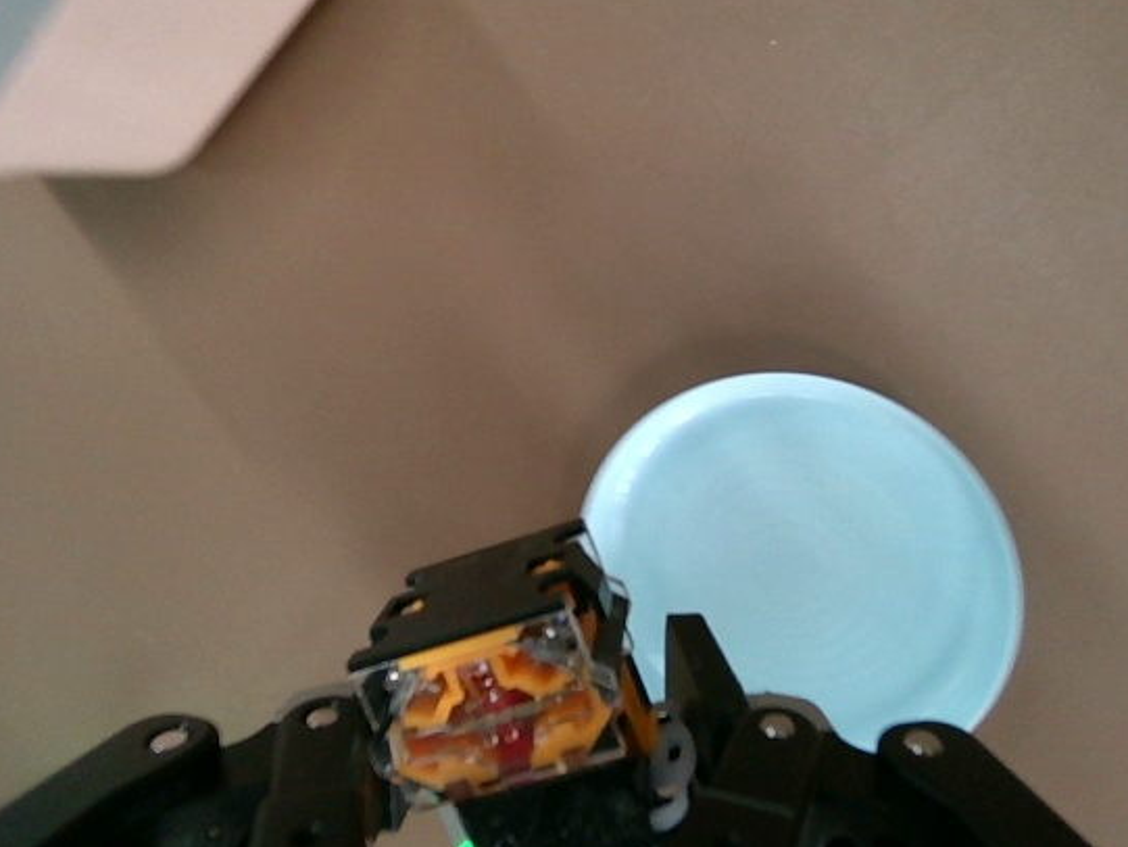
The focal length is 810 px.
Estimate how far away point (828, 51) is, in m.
0.329
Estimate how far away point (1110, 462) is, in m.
0.316
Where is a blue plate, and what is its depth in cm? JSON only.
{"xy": [789, 507], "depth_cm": 34.9}
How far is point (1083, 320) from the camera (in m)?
0.313
